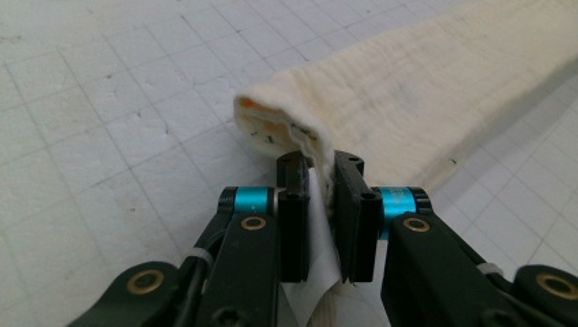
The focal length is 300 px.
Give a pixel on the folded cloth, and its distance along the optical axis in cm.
(436, 87), 14 cm
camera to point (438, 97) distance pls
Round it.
14 cm
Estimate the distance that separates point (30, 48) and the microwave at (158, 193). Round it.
microwave not found
